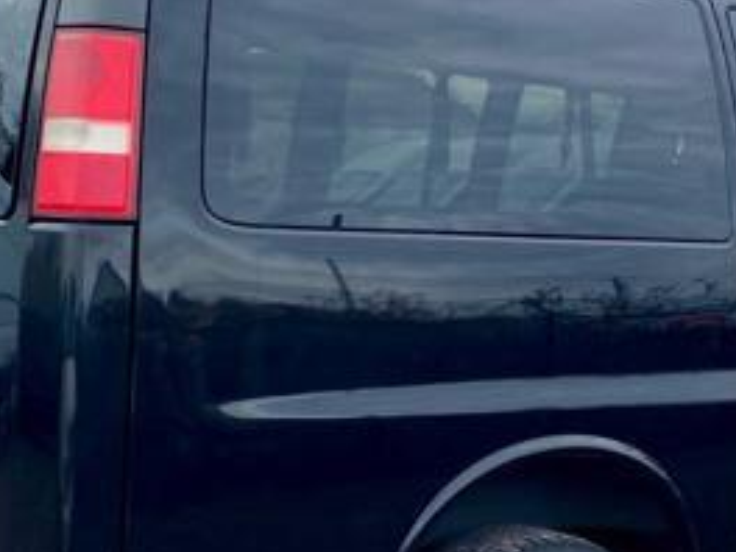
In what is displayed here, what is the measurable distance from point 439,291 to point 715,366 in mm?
847

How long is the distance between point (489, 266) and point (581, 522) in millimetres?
685

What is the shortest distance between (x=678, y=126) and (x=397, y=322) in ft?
3.34

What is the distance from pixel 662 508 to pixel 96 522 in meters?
1.40

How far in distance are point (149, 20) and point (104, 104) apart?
19 cm

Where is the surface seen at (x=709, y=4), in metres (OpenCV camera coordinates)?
(0.90, -0.72, 3.59)

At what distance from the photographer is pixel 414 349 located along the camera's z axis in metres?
2.90

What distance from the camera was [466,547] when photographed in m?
3.04

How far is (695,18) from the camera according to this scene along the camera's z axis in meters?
3.55

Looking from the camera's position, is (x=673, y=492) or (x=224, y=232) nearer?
(x=224, y=232)

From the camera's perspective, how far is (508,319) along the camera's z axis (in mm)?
3030

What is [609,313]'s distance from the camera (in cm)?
319

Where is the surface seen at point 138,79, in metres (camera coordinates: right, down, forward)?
(-0.42, -0.37, 2.67)

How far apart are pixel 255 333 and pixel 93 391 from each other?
32 cm

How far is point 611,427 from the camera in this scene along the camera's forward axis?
3161mm

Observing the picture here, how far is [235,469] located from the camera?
2.70 meters

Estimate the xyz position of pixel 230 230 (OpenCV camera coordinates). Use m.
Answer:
(-0.26, -0.09, 2.72)

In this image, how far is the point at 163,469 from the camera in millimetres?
2633

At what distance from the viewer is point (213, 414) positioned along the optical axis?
8.78 ft

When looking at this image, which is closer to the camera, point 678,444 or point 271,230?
point 271,230

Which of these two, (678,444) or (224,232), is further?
(678,444)
